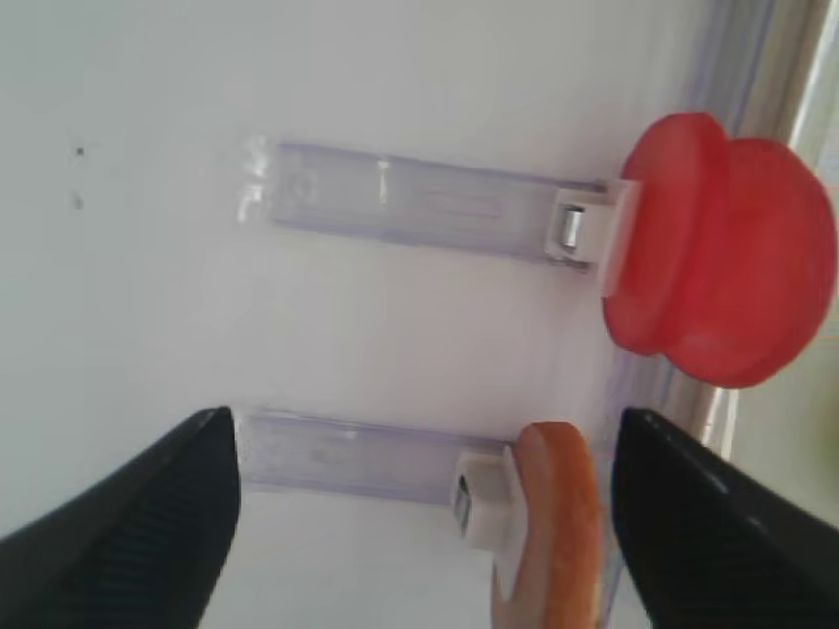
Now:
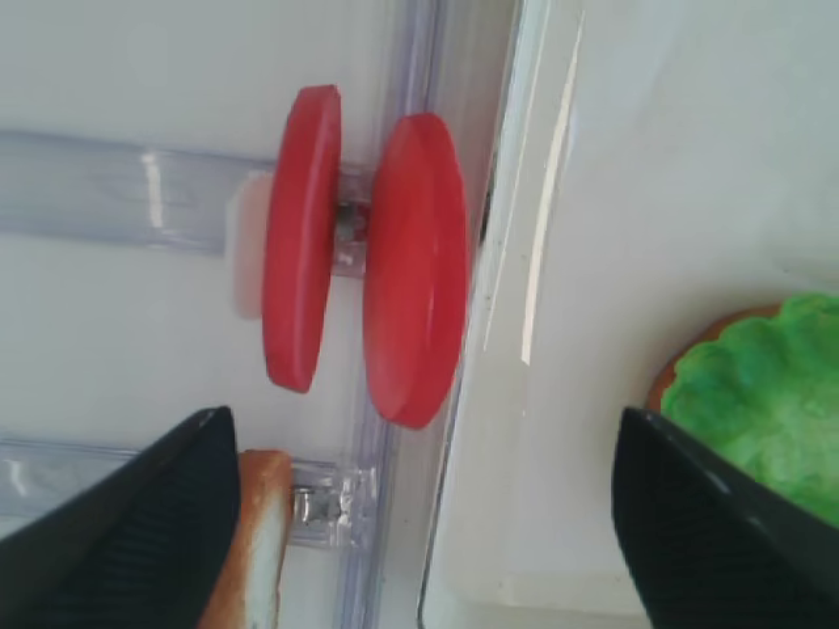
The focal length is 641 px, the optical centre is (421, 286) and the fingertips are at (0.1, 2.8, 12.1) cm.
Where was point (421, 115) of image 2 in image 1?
[766, 140]
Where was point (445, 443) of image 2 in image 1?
[710, 423]
